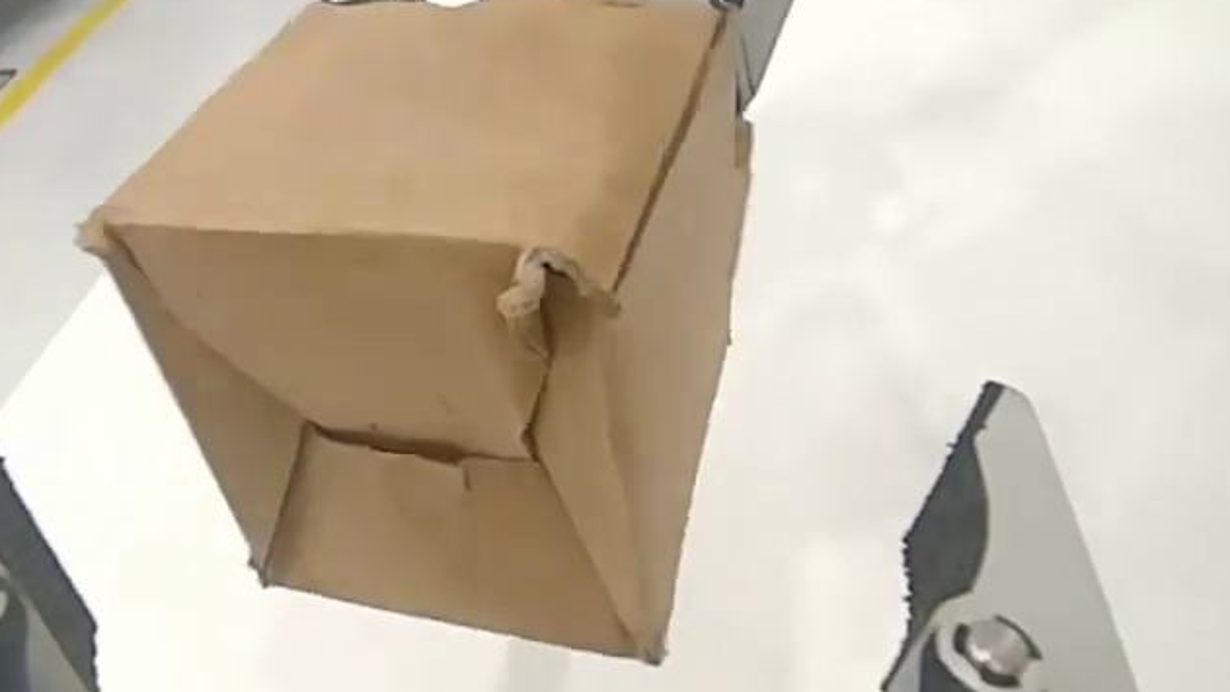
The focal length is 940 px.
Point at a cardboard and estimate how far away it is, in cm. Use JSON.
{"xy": [423, 275], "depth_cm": 11.6}
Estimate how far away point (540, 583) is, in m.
0.151
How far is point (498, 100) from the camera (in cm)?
13.4
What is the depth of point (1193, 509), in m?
0.290
